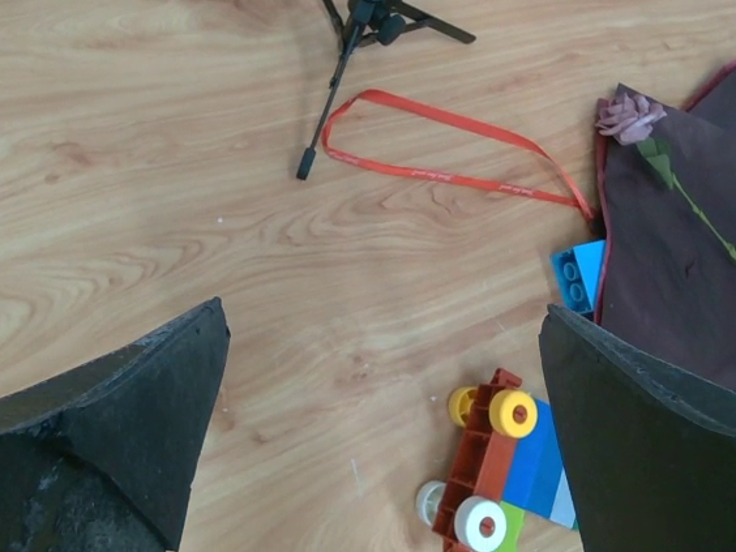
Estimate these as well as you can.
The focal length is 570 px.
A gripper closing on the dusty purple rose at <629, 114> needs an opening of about 4.2 centimetres.
